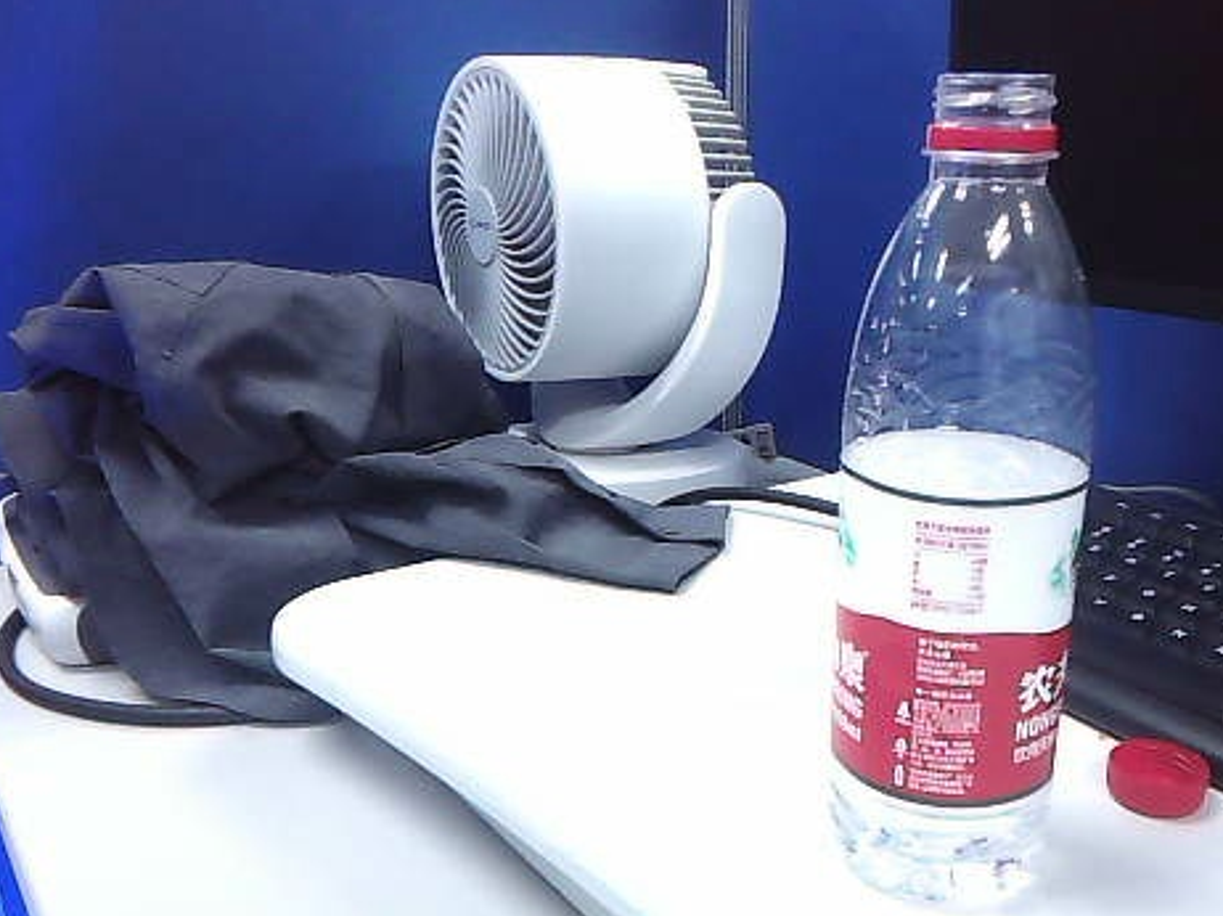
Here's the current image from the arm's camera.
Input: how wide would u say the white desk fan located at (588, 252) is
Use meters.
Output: 0.232 m
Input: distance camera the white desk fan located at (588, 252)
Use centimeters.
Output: 68.3 cm
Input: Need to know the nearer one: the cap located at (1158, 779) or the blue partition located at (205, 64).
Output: The cap
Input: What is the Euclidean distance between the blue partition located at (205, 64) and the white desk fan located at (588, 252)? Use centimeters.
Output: 27.4 cm
